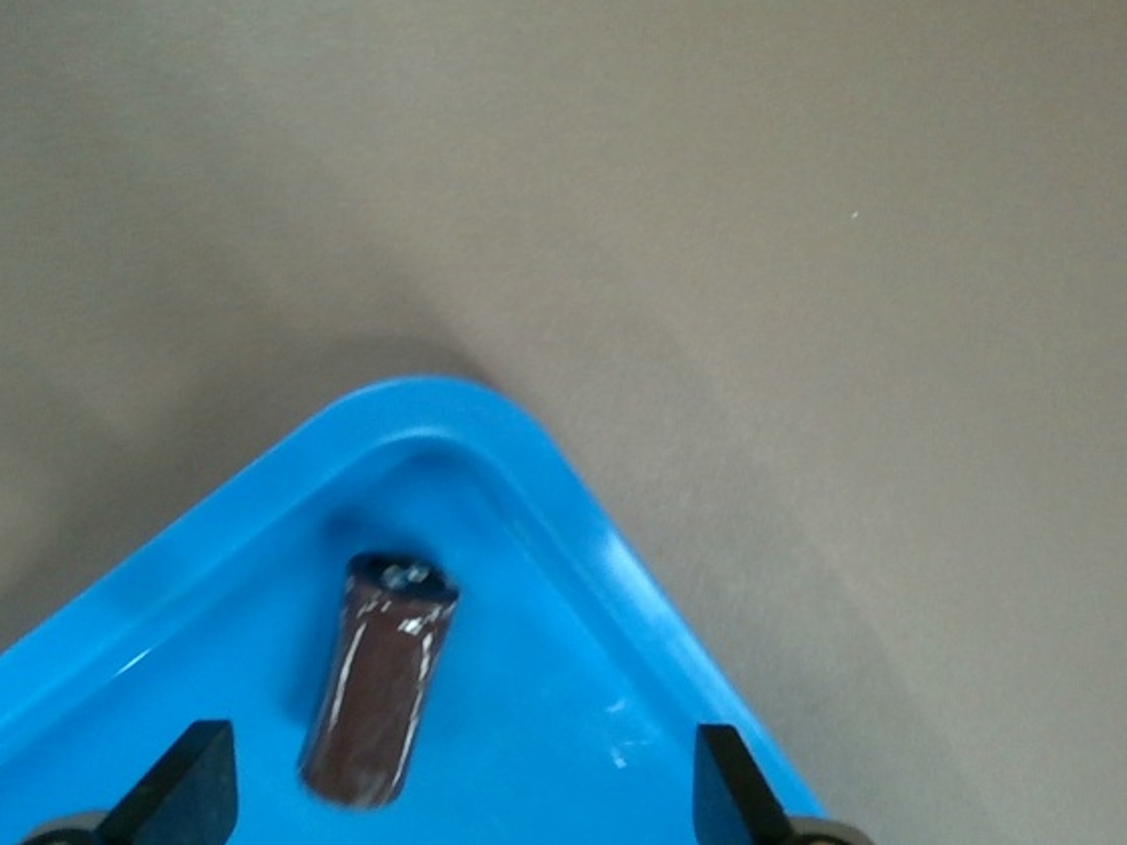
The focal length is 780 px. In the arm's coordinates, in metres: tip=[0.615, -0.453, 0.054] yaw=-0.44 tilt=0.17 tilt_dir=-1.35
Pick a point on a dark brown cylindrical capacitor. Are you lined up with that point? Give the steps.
Dark brown cylindrical capacitor: pixel (401, 600)
Spot straight below the gripper: (455, 648)
Offset right in the picture ≈ -0.012 m
Offset up in the picture ≈ 0.026 m
Picture right, in the arm's axes = (cos(yaw), sin(yaw)) = (cos(-0.44), sin(-0.44)) = (0.905, -0.426)
Picture up, in the arm's axes = (-sin(yaw), cos(yaw)) = (0.426, 0.905)
Move = offset right × picture right + offset up × picture up = -0.012 × (0.905, -0.426) + 0.026 × (0.426, 0.905) = (0.000, 0.029) m
Target = tip + move = (0.615, -0.453) + (0.000, 0.029) = (0.615, -0.424) m
Length of the move = √(0.000² + 0.029²) = 0.029 m
Lined up (within 0.02 m)? 0.029 ≥ 0.02, so no
